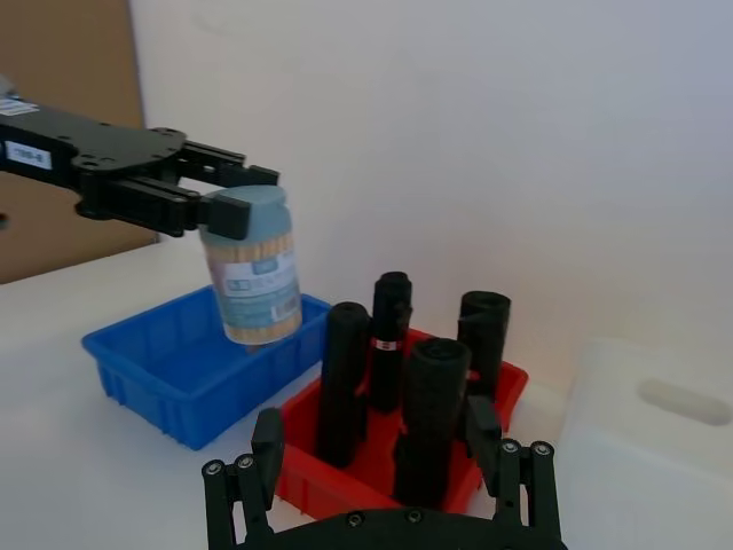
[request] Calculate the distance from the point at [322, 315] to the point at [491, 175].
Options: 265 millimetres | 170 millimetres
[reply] 265 millimetres
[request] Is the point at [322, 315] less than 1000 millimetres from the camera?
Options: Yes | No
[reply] Yes
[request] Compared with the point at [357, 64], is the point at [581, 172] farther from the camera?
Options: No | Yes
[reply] No
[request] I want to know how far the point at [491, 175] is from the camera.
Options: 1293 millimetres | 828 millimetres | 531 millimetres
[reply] 531 millimetres
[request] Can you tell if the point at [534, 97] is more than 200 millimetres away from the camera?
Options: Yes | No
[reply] Yes
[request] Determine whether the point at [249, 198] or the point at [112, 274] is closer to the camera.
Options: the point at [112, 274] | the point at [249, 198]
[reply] the point at [249, 198]
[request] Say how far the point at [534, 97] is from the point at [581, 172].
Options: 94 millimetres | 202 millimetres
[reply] 94 millimetres
